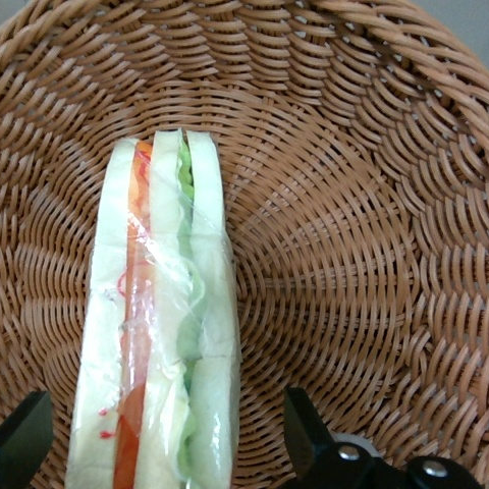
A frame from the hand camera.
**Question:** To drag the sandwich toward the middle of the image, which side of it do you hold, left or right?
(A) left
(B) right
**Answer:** B

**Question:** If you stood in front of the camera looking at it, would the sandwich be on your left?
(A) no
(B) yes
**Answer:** A

